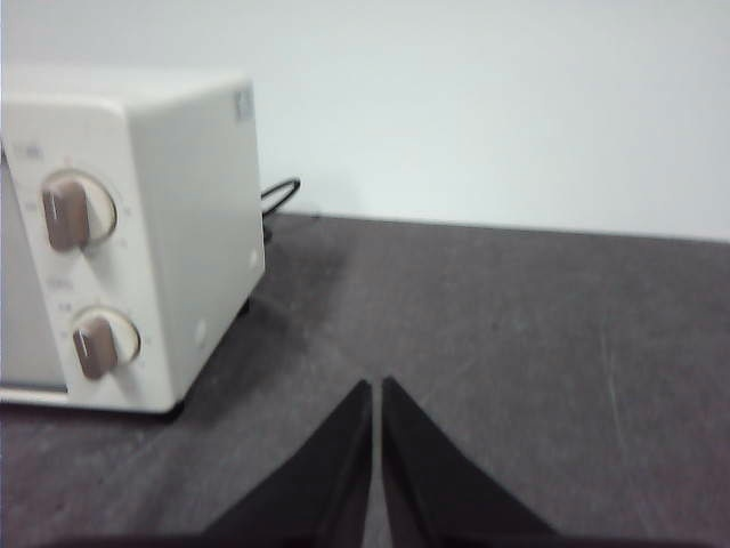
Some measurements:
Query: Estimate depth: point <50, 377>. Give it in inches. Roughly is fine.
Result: 12 inches
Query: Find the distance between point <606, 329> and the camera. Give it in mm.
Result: 467 millimeters
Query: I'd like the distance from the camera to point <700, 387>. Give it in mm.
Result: 392 millimeters
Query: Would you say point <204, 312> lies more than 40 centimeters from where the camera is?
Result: no
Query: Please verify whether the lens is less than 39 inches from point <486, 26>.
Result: yes
